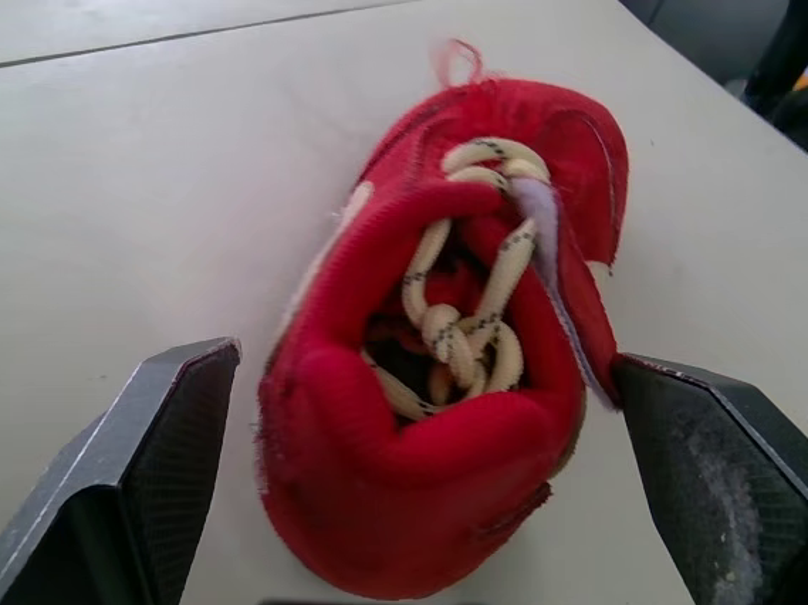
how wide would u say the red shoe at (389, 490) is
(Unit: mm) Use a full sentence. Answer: The red shoe at (389, 490) is approximately 54 mm in width.
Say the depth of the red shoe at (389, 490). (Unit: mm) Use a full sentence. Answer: In this image, the depth of the red shoe at (389, 490) is roughly 79 mm.
